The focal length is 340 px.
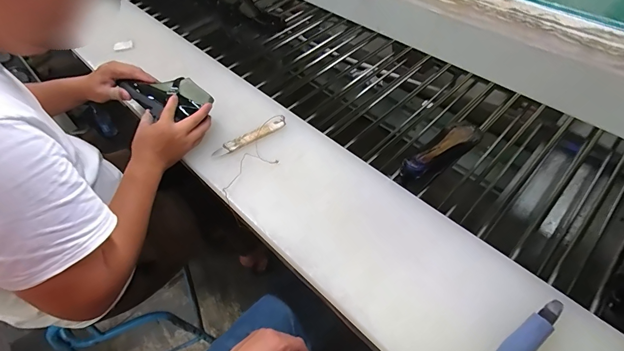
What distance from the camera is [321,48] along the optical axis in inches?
50.40

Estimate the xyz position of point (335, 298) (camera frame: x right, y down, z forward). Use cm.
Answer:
(3.5, 18.3, 50.4)

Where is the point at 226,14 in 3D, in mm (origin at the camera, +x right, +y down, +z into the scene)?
(-276, -520, 1097)

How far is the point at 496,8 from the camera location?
0.372 m

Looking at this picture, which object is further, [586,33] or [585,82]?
[585,82]

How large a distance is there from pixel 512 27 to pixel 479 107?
845mm

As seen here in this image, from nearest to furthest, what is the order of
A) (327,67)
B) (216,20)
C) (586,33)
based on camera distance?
(586,33) < (216,20) < (327,67)

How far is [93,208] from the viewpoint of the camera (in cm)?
44.8

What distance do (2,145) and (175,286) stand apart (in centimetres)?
107.3

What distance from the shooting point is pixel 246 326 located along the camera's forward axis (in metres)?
0.604

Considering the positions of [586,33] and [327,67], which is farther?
[327,67]

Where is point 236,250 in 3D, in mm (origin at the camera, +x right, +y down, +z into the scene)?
(-278, 276, 1238)

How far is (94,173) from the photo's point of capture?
627 mm

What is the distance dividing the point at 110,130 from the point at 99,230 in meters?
1.605

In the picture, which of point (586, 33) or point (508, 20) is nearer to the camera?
point (586, 33)

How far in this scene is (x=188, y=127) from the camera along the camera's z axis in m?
0.642

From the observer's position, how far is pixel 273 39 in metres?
1.166

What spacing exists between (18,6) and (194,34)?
0.693 metres

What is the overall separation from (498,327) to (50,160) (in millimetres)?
607

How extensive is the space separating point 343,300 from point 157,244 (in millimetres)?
412

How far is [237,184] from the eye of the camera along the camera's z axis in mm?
635

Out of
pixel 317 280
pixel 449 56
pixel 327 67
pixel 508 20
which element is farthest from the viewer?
pixel 327 67

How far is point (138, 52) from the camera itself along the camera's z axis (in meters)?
0.962
